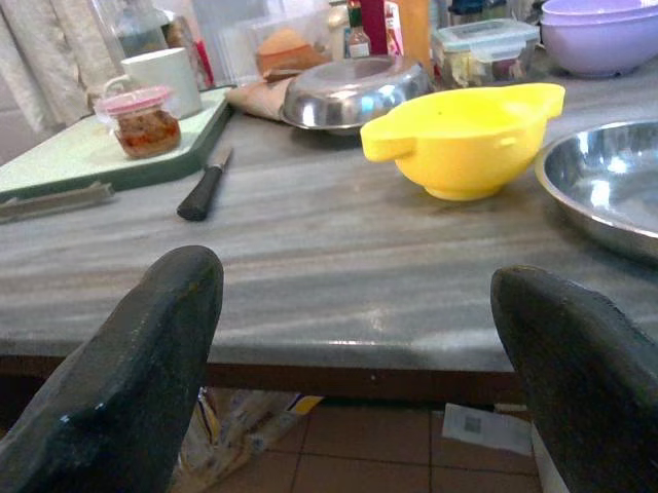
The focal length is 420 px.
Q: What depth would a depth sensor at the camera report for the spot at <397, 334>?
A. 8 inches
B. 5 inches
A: A.
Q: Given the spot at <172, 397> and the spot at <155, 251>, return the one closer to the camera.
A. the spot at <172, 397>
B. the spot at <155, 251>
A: A.
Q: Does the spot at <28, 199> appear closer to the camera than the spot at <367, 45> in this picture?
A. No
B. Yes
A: B.
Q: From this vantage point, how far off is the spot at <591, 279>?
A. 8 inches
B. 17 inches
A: A.
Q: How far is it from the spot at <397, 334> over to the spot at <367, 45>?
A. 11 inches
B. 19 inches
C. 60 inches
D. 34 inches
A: B.
